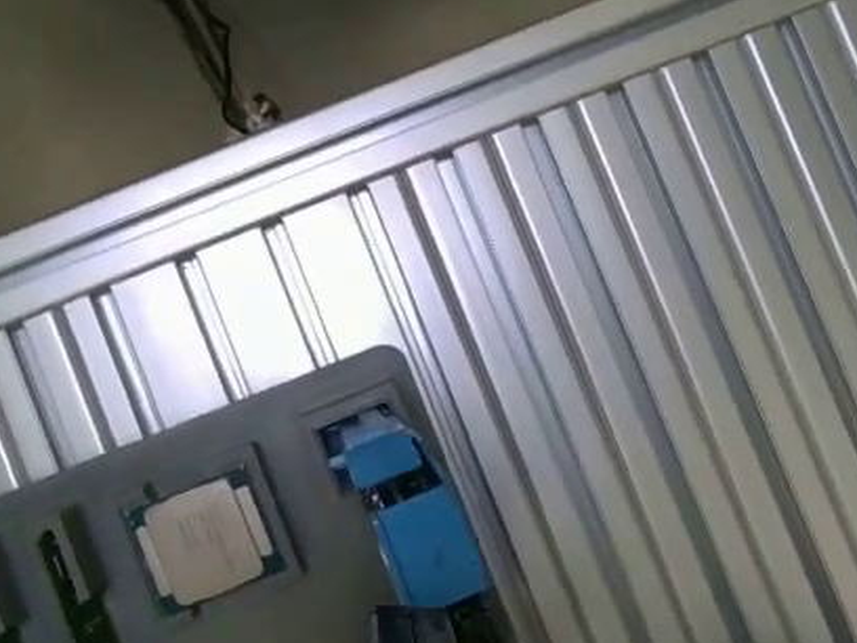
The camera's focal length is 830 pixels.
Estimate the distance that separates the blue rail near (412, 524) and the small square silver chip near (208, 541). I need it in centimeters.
about 15.9 centimeters

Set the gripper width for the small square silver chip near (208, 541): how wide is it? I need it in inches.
about 1.9 inches

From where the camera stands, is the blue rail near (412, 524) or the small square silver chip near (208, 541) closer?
the blue rail

